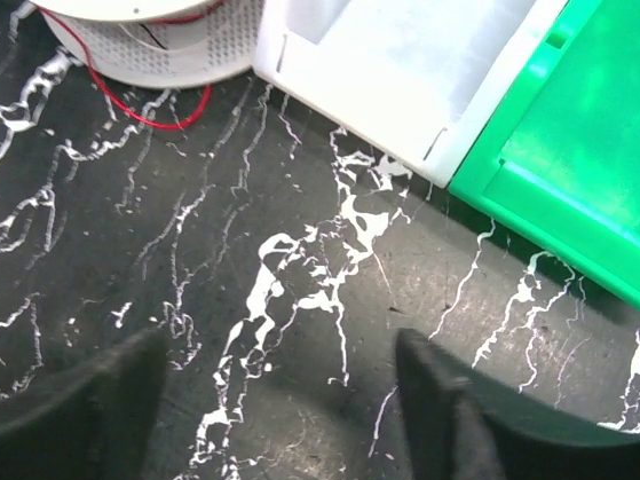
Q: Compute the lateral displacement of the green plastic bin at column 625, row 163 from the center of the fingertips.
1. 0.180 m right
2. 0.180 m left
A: 1. 0.180 m right
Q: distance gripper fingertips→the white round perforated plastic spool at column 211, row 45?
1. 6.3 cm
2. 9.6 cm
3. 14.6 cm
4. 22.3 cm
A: 4. 22.3 cm
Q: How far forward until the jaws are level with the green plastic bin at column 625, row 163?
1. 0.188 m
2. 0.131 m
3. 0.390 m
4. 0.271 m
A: 2. 0.131 m
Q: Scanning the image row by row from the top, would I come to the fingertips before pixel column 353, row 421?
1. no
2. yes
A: 2. yes
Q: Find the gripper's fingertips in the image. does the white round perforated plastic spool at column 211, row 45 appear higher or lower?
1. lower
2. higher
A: 2. higher
